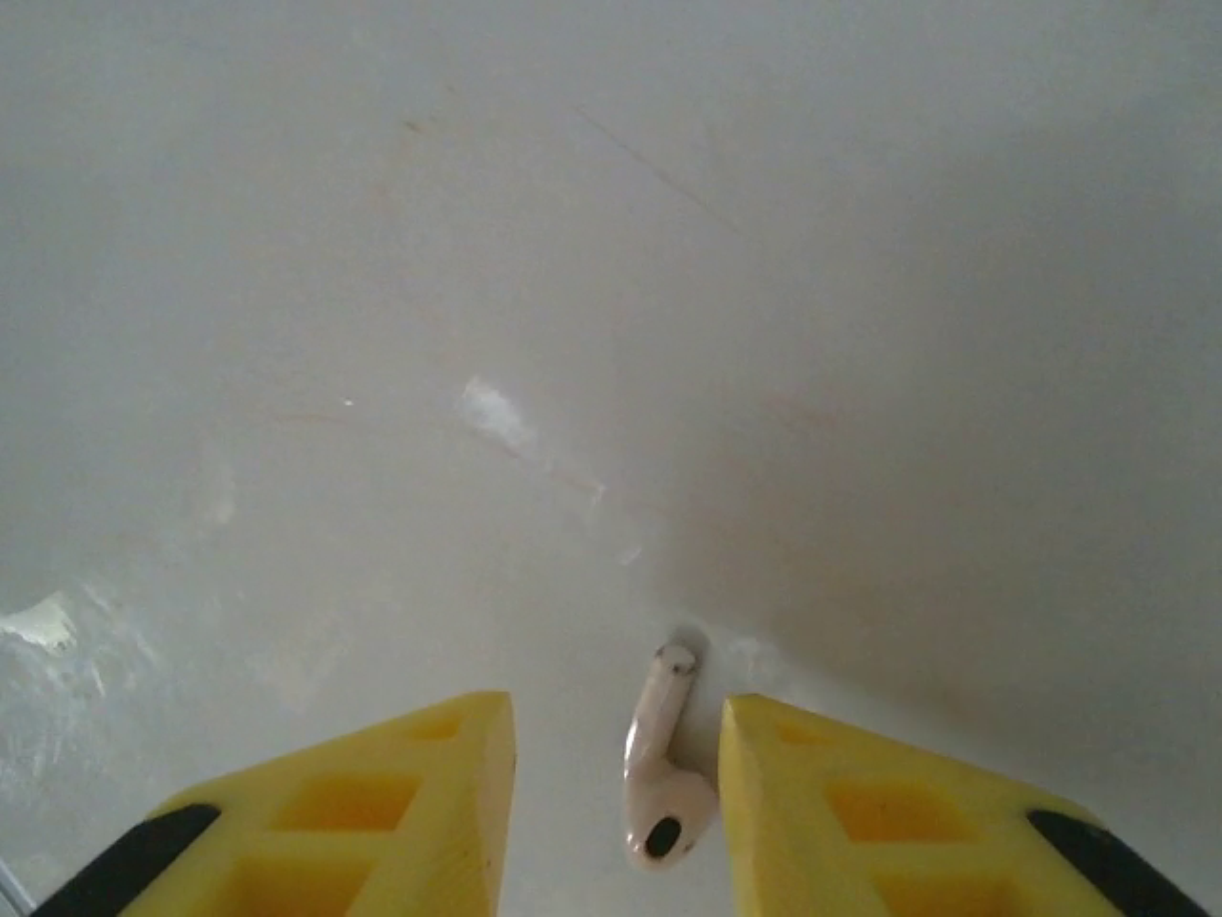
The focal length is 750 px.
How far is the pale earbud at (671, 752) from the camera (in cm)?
11.6
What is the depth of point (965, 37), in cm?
7.6
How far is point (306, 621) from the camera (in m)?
0.145
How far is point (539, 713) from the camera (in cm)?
12.5
